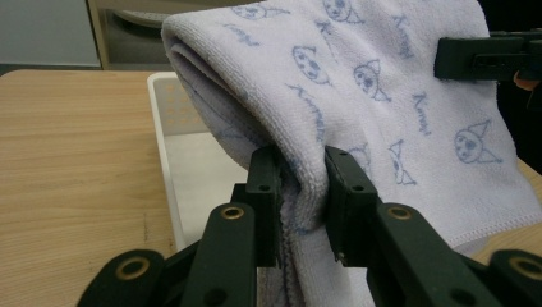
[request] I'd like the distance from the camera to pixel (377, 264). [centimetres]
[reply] approximately 7.4 cm
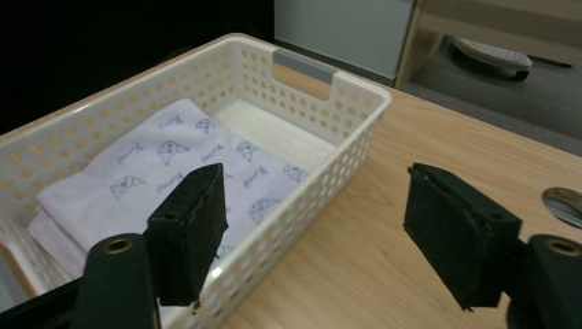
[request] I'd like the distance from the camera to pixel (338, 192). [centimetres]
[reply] approximately 29.1 cm
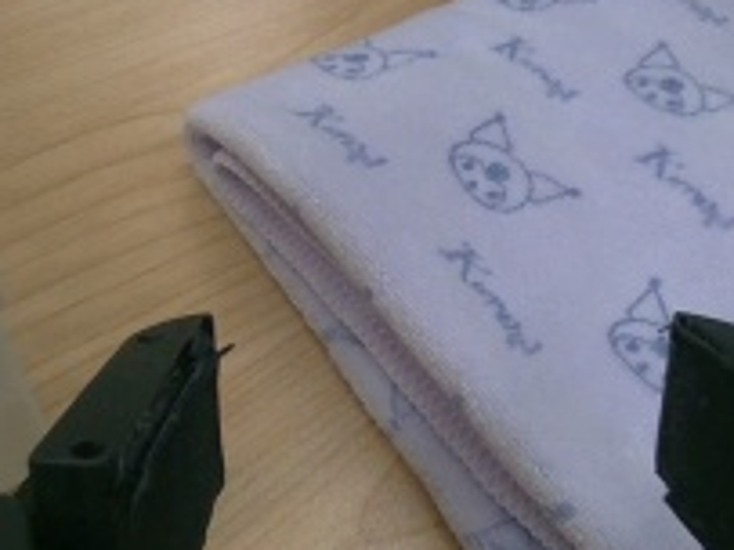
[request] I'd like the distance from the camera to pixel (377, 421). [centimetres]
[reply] approximately 16.4 cm
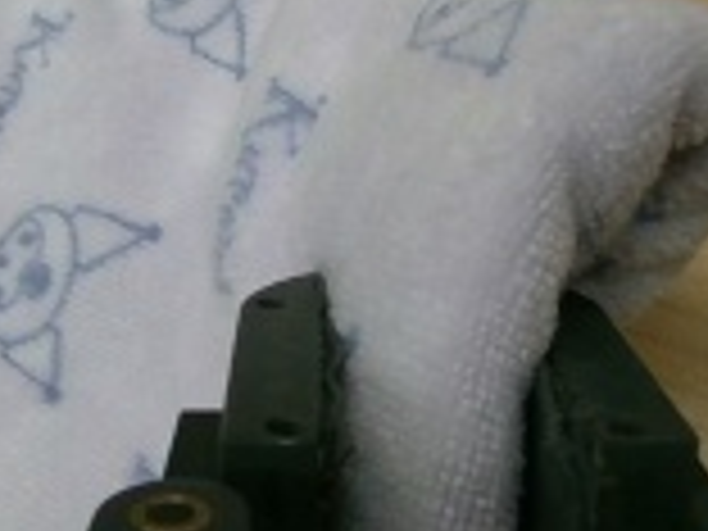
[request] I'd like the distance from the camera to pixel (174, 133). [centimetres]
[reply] approximately 12.2 cm
